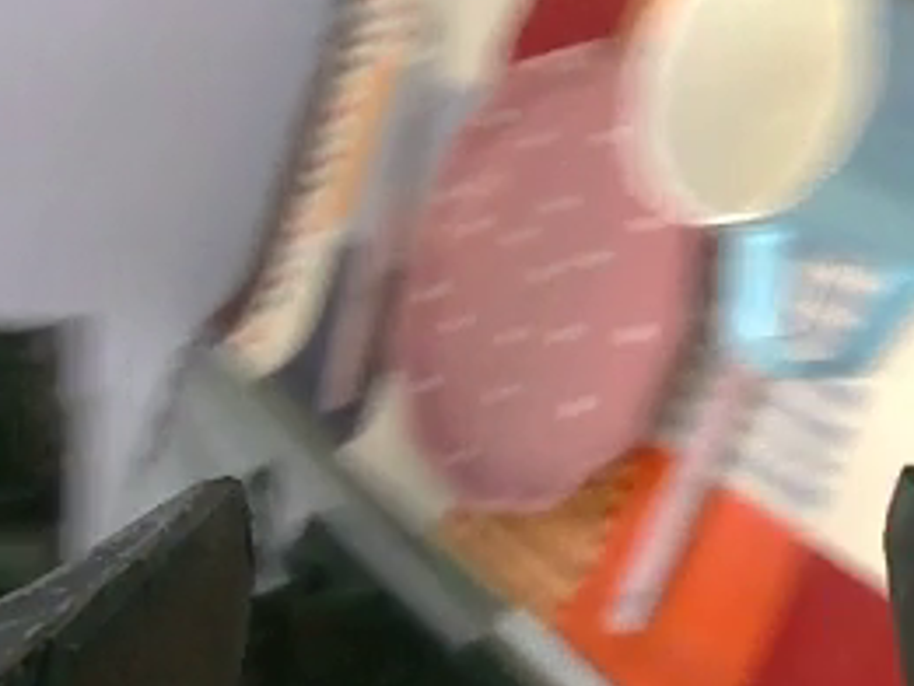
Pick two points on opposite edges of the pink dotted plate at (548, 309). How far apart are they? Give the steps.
Actual size: about 19.2 cm
Edges: (504, 505), (606, 48)
Apparent size = sqrt((606 - 504)^2 + (505 - 48)^2) = 468 px
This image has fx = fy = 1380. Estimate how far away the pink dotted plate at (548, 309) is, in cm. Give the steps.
Depth = focal length * actual size / apparent size = 1380 * 19.2 / 468 = 56.6 cm
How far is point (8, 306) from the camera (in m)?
0.769
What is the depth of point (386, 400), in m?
0.660
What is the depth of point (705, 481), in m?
0.492
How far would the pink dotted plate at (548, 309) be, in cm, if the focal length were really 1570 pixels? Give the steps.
Depth = focal length * actual size / apparent size = 1570 * 19.2 / 468 = 64.4 cm
